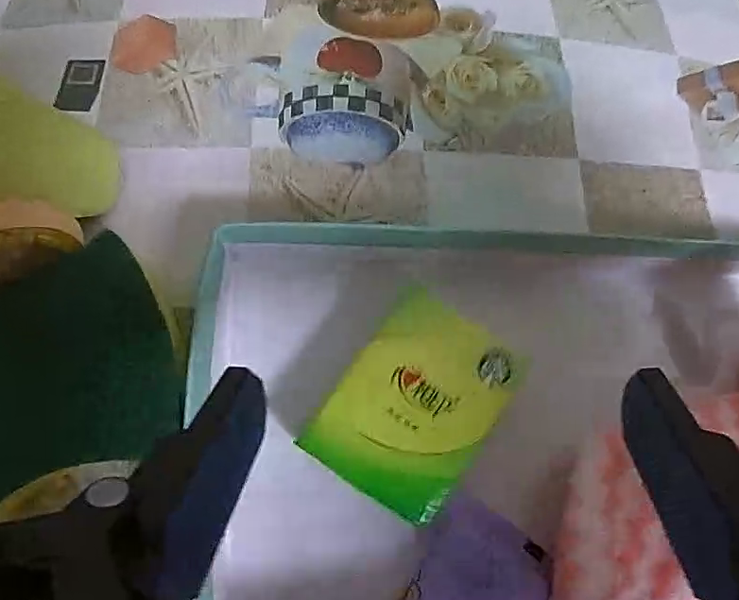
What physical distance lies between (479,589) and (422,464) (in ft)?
0.150

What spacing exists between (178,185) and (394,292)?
91 millimetres

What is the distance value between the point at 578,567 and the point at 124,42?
26.7 cm

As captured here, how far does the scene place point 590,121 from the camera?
9.14 inches

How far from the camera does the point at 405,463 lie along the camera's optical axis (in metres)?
0.171

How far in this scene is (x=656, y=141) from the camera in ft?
0.769

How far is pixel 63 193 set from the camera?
186 mm

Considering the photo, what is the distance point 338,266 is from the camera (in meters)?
0.202

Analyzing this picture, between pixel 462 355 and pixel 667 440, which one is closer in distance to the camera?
pixel 667 440

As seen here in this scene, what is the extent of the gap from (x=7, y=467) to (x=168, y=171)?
0.124 m

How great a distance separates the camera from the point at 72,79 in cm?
21.3

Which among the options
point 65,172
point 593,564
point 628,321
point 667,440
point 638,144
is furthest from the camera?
point 638,144

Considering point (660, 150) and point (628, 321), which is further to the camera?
point (660, 150)

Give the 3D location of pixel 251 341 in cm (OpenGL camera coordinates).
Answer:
(-4.0, -1.5, -19.7)

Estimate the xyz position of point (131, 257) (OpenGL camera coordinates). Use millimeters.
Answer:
(-76, 12, -174)

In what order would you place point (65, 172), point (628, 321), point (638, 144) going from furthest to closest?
1. point (638, 144)
2. point (628, 321)
3. point (65, 172)

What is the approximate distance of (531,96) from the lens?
23.2 cm

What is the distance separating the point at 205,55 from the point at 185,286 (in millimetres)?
98

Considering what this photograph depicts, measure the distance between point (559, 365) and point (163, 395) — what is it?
0.138 meters

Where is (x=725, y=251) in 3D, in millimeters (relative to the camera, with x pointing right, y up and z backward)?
(140, 16, -199)

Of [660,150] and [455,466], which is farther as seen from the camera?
[660,150]

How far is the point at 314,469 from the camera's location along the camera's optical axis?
0.626ft

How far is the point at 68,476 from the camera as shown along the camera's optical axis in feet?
0.538
